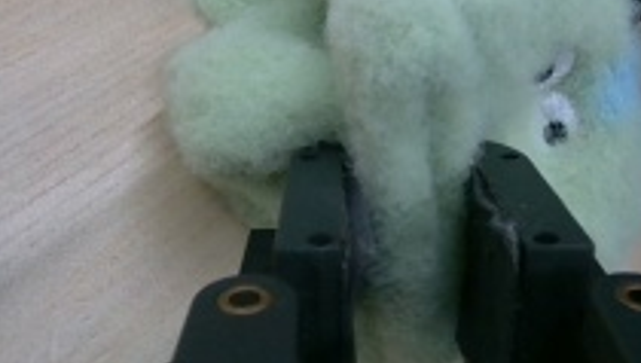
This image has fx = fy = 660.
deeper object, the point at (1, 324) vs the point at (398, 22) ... The point at (1, 324).
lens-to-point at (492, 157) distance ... 4 in.
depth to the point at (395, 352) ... 4 in.
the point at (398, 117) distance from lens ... 3 in.
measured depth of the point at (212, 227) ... 5 in.
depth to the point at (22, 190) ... 4 in.
